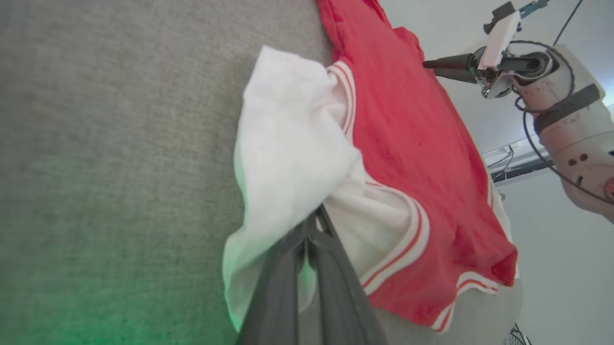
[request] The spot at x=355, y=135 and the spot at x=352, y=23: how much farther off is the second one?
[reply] Around 3.3 cm.
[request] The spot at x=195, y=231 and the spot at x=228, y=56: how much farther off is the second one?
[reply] Around 2.5 cm.
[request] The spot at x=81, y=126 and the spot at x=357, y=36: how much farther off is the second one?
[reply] Around 10.8 cm.
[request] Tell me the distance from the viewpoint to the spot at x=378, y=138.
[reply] Around 15.5 cm.
